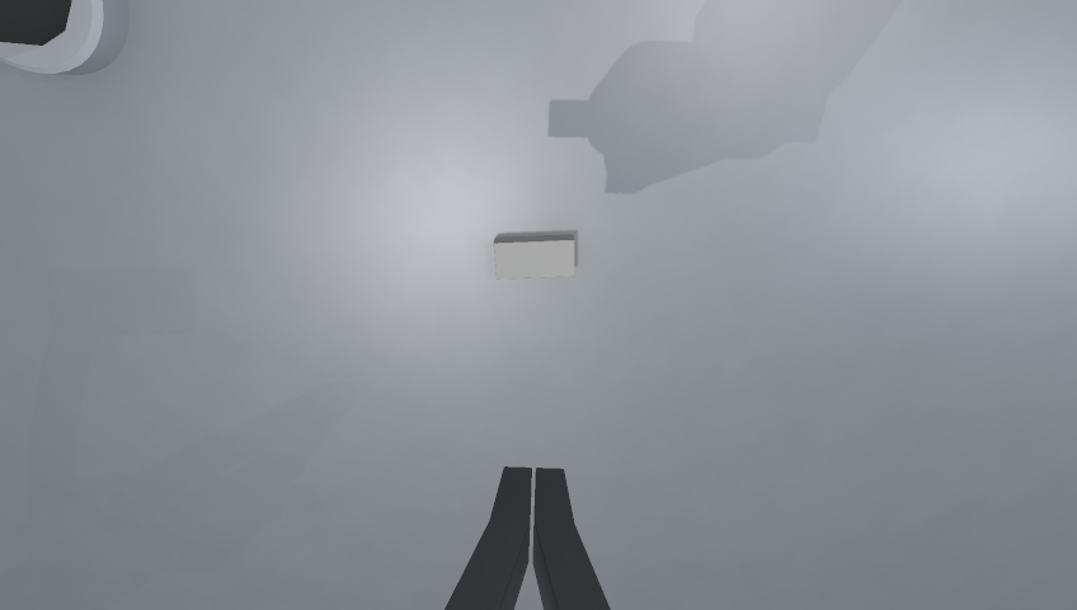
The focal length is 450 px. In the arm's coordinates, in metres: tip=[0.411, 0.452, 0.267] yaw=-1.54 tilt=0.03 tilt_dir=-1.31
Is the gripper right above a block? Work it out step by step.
Block: pixel (534, 257)
Spot straight below the gripper: (532, 259)
Gap right in the picture: about 0.001 m
Gap up in the picture: about 0.002 m
Picture right, in the arm's axes = (cos(yaw), sin(yaw)) = (cos(-1.54), sin(-1.54)) = (0.031, -1.000)
Picture up, in the arm's axes = (-sin(yaw), cos(yaw)) = (1.000, 0.031)
Move = gap right * picture right + gap up * picture up = 0.001 * (0.031, -1.000) + 0.002 * (1.000, 0.031) = (0.002, -0.001) m
Goal = tip + move = (0.411, 0.452) + (0.002, -0.001) = (0.413, 0.451) m
Length of the move = sqrt(0.002^2 + (-0.001)^2) = 0.002 m
Lined up (within 0.02 m)? 0.002 < 0.02, so yes
